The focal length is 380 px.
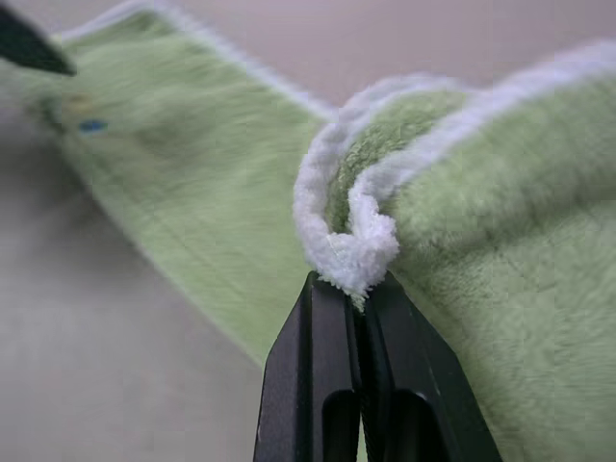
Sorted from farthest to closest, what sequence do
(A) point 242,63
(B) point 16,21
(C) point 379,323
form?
(A) point 242,63, (B) point 16,21, (C) point 379,323

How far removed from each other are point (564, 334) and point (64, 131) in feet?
0.772

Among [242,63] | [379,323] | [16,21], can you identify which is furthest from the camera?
[242,63]

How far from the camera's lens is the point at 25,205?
0.190 meters

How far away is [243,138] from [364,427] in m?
0.150

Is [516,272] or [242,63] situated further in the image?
[242,63]

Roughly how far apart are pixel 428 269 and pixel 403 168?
0.025m

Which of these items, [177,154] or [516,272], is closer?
[516,272]

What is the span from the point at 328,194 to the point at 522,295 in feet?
0.163

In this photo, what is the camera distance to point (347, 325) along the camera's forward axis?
0.225 feet

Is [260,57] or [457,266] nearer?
[457,266]

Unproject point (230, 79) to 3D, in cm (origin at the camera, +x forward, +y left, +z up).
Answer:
(21.1, 4.0, 8.5)

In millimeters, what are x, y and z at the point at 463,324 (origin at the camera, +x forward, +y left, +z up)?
(90, -38, -22)

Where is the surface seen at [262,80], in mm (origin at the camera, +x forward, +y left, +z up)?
(219, 24, 87)

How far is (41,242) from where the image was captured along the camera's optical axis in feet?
0.584

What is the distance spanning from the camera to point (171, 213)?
0.524 ft

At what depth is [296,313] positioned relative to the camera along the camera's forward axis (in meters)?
0.073

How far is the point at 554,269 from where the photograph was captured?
8.6cm

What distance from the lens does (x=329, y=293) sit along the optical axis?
0.074m

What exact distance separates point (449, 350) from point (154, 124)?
0.176 metres

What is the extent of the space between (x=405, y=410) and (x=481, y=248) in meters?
0.045

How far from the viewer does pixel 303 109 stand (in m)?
0.201

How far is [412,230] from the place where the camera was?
0.292 ft
